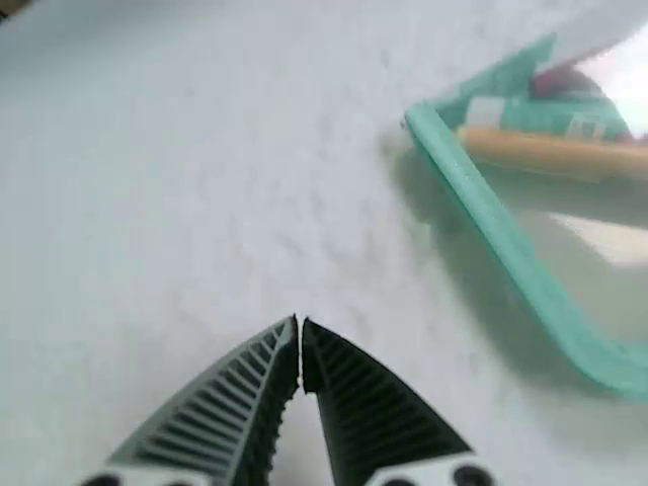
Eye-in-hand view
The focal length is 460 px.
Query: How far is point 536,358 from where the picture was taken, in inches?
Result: Approximately 6.5 in.
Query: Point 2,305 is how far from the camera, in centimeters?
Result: Approximately 26.5 cm.
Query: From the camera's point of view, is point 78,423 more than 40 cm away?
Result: No.
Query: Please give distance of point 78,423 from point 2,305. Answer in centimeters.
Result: Approximately 10.0 cm.
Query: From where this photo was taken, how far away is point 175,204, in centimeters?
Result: Approximately 24.0 cm.
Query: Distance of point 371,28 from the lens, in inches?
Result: Approximately 9.4 in.
